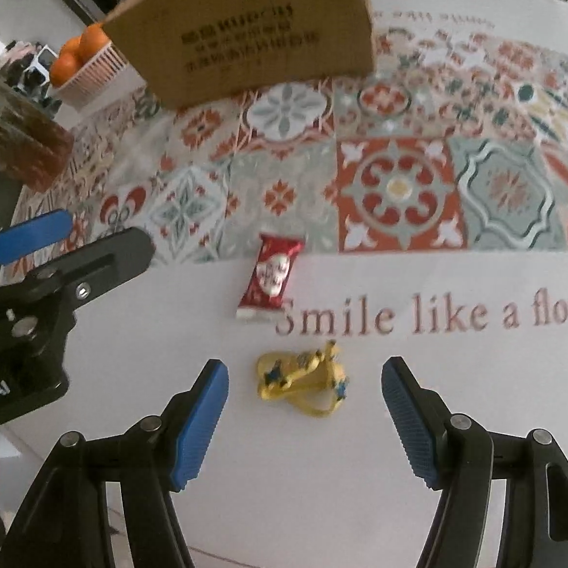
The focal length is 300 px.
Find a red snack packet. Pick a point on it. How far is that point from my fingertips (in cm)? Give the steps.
Where the fingertips would meet: pixel (306, 367), depth ~ 12.9 cm
Red snack packet: pixel (262, 300), depth ~ 19.9 cm
Ahead = object depth - fingertip depth = 19.9 - 12.9 = 7.0 cm
Right of the fingertips ~ -2.8 cm
Down from the fingertips ~ -2.7 cm
Distance = sqrt(ahead**2 + right**2 + down**2) = sqrt(7.0**2 + (-2.8)**2 + (-2.7)**2) = 8.0 cm
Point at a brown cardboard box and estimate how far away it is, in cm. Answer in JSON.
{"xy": [259, 32], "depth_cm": 19.0}
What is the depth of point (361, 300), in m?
0.200
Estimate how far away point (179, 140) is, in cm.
27.7
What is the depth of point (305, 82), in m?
0.255
